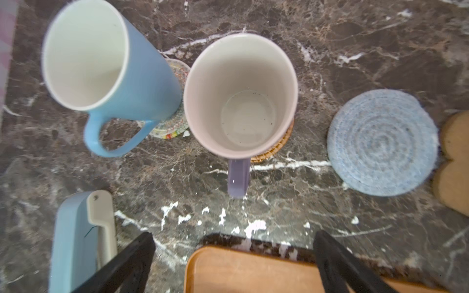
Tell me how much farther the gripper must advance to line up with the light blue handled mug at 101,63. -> The light blue handled mug at 101,63: 129 millimeters.
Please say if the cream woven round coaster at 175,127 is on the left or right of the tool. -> Left!
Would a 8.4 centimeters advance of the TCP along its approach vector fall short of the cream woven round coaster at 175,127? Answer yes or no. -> yes
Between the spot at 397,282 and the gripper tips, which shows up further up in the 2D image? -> The gripper tips are further up in the 2D image.
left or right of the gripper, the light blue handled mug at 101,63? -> My answer: left.
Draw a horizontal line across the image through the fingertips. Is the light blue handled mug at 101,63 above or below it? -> In the image, the light blue handled mug at 101,63 is above the fingertips.
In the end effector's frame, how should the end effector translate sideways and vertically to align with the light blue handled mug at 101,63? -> It's 134 millimeters left and 83 millimeters up.
